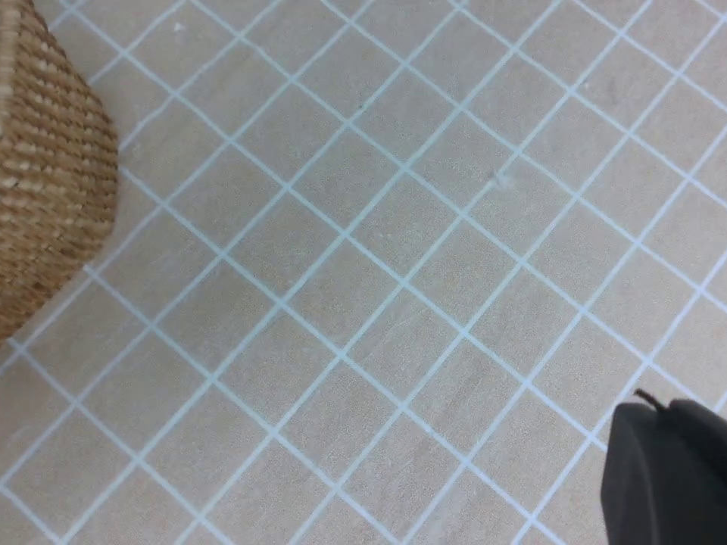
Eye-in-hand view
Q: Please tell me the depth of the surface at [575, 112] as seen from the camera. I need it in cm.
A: It's about 36.9 cm away.
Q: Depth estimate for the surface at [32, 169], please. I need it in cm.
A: It's about 26.5 cm away.
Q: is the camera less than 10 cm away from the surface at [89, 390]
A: No
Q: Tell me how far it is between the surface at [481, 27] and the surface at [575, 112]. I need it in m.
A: Best guess: 0.072 m.
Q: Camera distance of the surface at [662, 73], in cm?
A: The camera is 37.6 cm from the surface at [662, 73].
